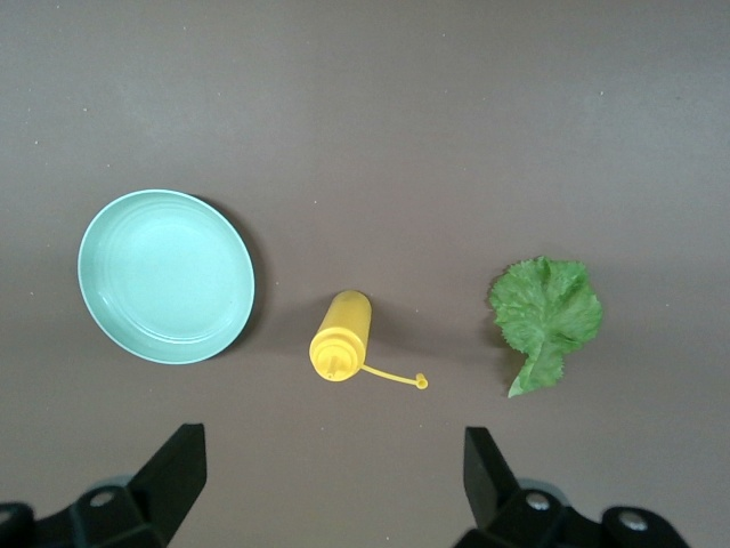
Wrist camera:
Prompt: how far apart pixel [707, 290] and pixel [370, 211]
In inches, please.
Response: 15.2 in

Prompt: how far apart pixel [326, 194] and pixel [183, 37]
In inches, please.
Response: 8.6 in

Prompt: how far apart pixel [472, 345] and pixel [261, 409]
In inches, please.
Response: 10.6 in

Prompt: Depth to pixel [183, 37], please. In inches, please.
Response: 17.8 in

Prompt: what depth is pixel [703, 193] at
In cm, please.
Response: 46.3 cm

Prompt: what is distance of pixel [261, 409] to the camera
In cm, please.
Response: 54.3 cm

